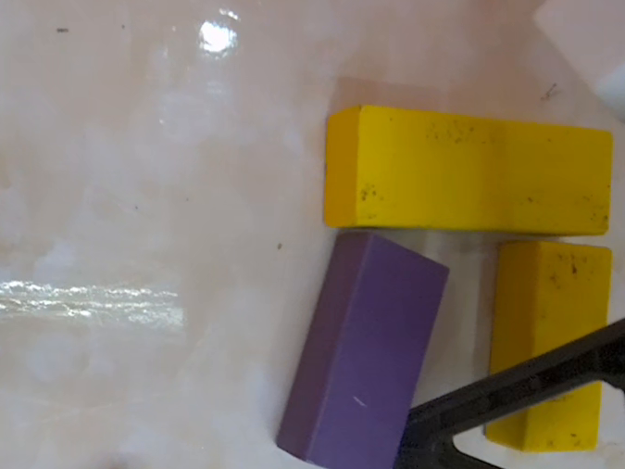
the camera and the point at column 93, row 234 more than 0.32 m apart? no
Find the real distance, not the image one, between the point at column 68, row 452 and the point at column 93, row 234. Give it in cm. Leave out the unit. 5.3
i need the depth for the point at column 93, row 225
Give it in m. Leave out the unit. 0.150
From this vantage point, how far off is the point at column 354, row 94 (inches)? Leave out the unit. 7.7
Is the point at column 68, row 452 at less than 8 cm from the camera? no
